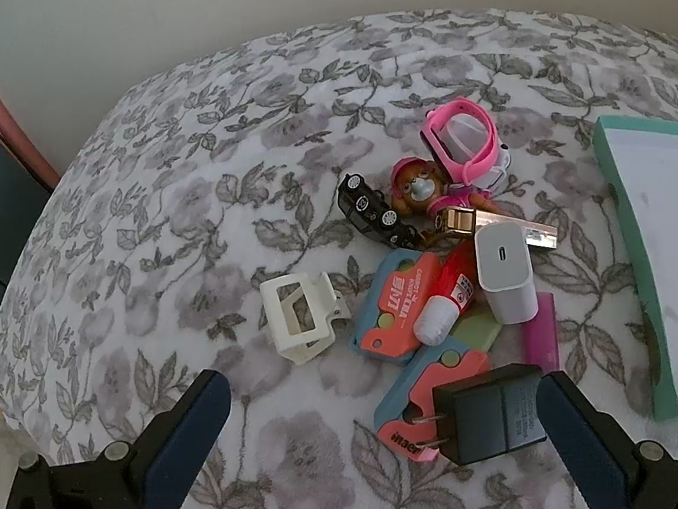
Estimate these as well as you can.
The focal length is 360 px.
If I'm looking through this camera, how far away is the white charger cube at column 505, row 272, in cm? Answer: Around 17.3 cm.
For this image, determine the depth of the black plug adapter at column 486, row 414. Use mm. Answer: Around 153 mm.
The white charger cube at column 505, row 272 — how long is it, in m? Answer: Around 0.056 m.
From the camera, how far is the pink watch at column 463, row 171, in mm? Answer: Around 220 mm.
